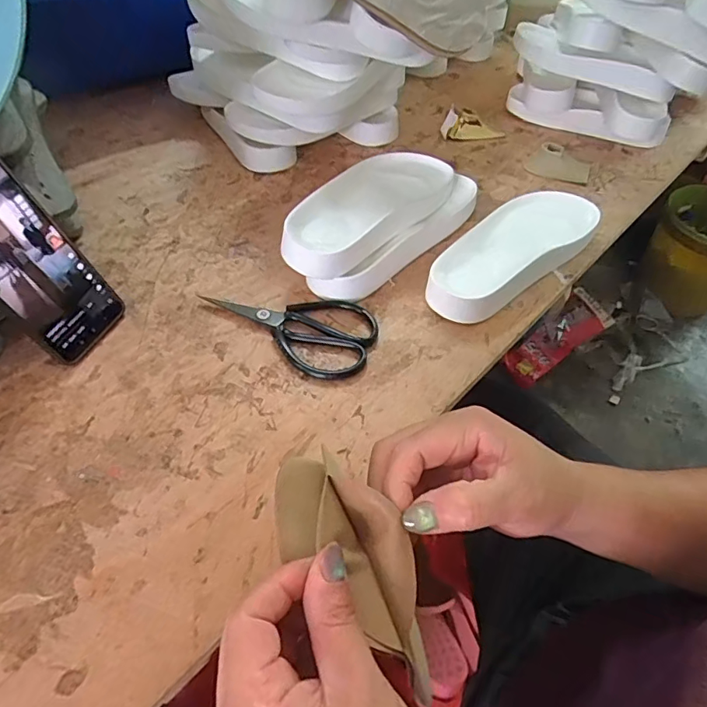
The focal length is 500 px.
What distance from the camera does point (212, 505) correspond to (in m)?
0.376

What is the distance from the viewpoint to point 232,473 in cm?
39.1

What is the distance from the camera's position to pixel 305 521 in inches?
9.92

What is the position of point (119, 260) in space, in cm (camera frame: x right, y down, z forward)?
(-24.2, -9.8, 53.5)

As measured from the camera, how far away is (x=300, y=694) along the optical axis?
20.1cm

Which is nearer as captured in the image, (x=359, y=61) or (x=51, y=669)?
(x=51, y=669)

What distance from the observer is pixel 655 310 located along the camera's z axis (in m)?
1.410

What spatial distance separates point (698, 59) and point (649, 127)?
3.72 inches

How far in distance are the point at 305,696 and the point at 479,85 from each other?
883mm

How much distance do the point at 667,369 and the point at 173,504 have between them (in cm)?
137.3

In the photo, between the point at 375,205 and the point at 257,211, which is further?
the point at 257,211

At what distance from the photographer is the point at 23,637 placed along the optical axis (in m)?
0.327

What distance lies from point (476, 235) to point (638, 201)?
26.3 centimetres

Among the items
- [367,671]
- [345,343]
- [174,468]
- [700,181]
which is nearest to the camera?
[367,671]

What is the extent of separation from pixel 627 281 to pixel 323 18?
1308mm

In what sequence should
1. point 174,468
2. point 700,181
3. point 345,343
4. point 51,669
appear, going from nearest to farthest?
point 51,669 < point 174,468 < point 345,343 < point 700,181

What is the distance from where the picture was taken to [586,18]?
649mm

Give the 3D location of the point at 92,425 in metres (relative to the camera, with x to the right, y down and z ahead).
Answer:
(-0.206, 0.056, 0.416)

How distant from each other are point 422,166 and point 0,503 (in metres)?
0.509

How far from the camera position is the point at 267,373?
17.60 inches

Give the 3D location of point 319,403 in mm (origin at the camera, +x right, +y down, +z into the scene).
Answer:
(-28, 41, 429)

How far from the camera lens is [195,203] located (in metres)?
0.601

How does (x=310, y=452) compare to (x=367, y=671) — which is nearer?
(x=367, y=671)
